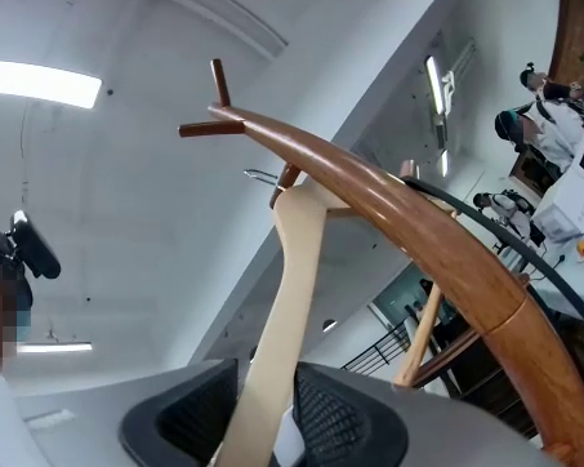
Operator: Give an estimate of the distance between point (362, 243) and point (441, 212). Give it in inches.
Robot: approx 190.0 in
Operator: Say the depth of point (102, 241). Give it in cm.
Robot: It's roughly 178.8 cm from the lens.
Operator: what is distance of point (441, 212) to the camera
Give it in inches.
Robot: It's 3.7 in away.
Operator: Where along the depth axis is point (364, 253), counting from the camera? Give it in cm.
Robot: The depth is 490.3 cm.
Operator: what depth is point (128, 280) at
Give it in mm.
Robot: 2261 mm.
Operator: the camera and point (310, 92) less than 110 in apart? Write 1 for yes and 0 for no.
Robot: 1
